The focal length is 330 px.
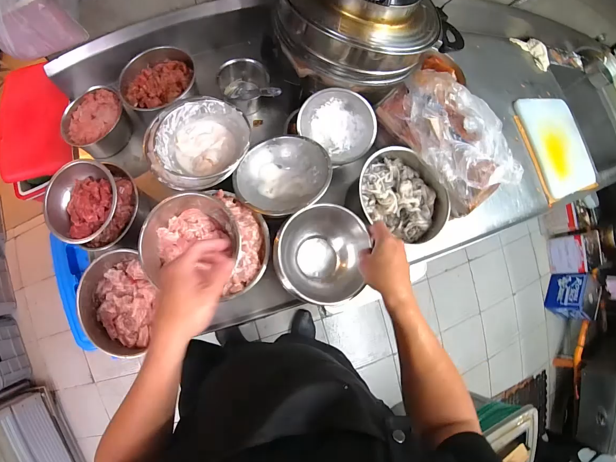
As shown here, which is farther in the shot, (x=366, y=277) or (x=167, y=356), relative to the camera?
(x=366, y=277)

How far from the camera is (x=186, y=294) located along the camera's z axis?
333mm

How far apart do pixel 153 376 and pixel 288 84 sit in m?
0.65

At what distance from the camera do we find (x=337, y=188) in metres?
0.74

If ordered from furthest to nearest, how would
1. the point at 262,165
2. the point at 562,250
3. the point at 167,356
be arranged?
the point at 562,250
the point at 262,165
the point at 167,356

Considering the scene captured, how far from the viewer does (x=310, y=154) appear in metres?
0.61

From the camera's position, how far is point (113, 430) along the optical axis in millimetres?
303

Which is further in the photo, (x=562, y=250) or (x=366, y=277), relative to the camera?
(x=562, y=250)

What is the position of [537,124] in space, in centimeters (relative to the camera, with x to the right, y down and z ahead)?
(80.1, -38.1, 87.5)

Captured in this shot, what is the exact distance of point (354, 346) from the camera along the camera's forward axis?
1.62 metres

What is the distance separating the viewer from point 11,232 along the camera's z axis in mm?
1360

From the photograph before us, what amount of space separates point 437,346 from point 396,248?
168 mm

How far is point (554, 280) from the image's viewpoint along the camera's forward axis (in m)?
1.85

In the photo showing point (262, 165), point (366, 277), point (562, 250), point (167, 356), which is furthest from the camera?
point (562, 250)

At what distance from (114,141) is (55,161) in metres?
0.29

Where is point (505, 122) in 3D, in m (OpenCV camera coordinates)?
(0.661, -0.368, 0.892)

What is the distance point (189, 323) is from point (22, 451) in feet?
4.96

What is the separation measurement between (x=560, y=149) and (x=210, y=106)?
3.734ft

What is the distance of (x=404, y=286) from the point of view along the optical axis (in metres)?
0.48

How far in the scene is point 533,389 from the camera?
72.75 inches

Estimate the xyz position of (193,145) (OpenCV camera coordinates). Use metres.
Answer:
(-0.212, -0.167, 0.579)

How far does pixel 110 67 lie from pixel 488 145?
2.898 ft
